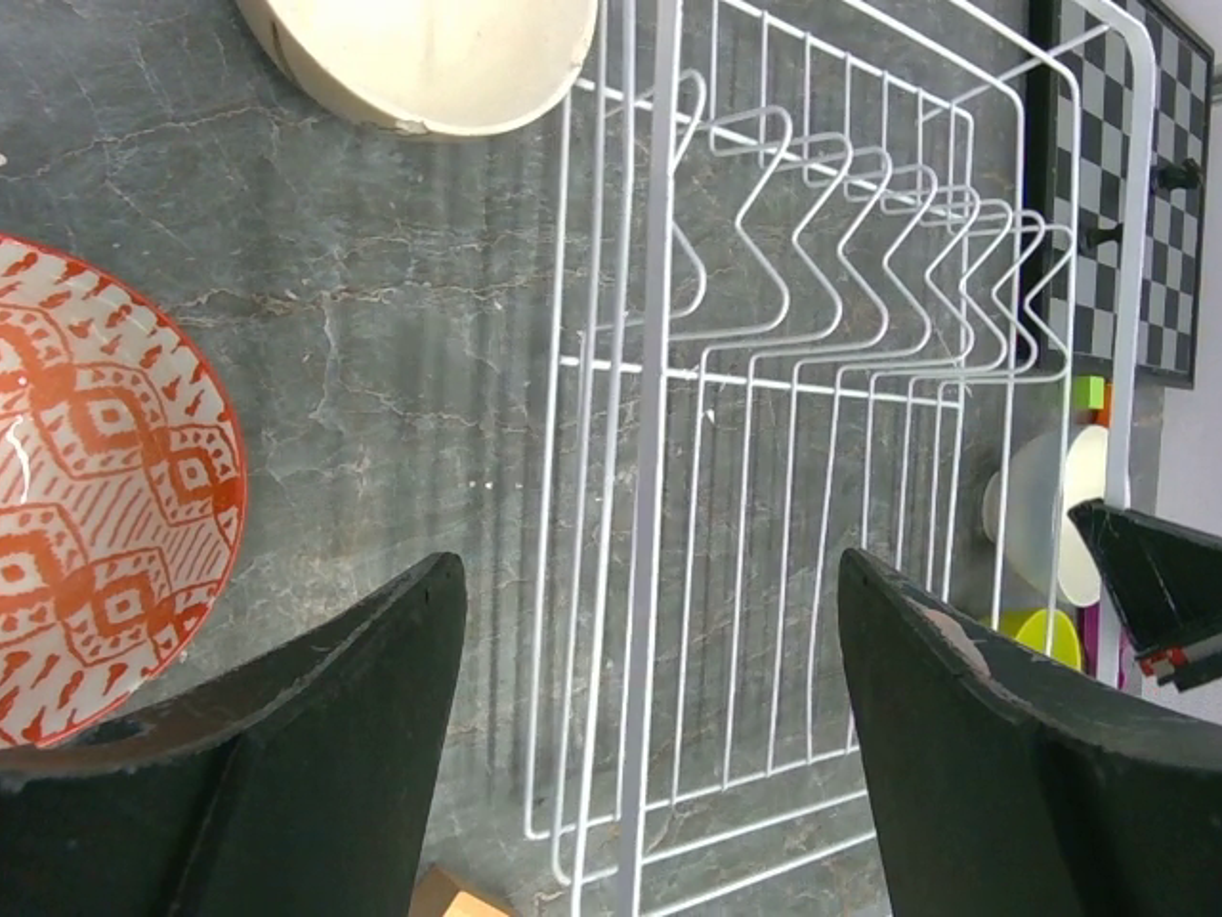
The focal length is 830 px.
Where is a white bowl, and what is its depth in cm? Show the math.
Pixel: (451, 67)
Edges: (283, 68), (579, 68)
Apparent span = 579 - 283 = 296 px
Actual span ≈ 9.2 cm
Depth = focal length × actual span / apparent span = 830 × 9.2 / 296 = 25.8 cm
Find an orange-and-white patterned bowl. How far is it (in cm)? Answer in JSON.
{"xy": [41, 463], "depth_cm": 21.9}
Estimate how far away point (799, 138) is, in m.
0.44
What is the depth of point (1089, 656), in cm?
67.3
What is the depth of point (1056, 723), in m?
0.07
